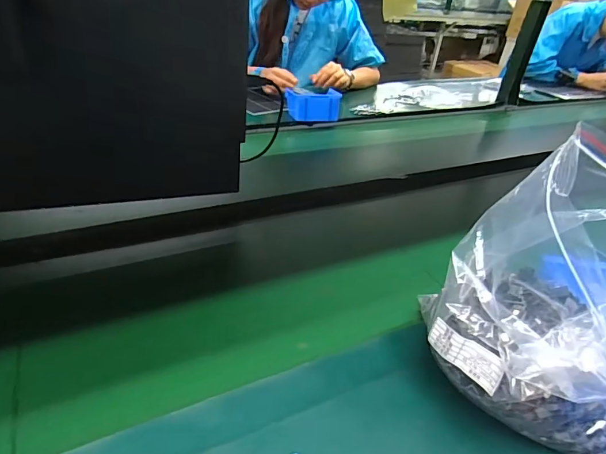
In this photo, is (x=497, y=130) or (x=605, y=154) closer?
(x=605, y=154)

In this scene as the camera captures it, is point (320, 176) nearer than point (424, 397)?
No

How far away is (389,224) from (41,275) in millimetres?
520

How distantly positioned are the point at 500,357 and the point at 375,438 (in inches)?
5.44

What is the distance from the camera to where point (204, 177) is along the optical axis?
0.665 m

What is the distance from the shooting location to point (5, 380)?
1.254 ft

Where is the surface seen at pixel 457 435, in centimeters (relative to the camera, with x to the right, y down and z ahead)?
(14.8, 20.0, 39.2)

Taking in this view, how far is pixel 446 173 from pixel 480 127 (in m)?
0.603

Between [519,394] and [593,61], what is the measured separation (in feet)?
7.518

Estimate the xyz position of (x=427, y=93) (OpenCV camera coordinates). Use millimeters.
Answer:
(425, -456, 1397)

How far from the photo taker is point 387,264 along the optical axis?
1.982 feet

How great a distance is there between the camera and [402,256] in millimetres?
623

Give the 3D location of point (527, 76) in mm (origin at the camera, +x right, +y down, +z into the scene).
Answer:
(993, -666, 1810)

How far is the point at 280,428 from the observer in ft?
1.227

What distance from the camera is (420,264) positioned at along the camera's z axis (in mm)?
587

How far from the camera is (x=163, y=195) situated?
643 millimetres

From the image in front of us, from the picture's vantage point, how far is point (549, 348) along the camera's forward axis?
0.350m

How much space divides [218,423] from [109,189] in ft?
1.270

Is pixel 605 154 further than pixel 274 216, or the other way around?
pixel 274 216

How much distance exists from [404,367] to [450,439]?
8.3 cm

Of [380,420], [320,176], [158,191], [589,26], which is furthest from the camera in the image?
[589,26]

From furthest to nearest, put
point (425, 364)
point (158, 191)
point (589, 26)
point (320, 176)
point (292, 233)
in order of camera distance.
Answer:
point (589, 26), point (320, 176), point (292, 233), point (158, 191), point (425, 364)

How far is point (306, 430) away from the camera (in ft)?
1.234
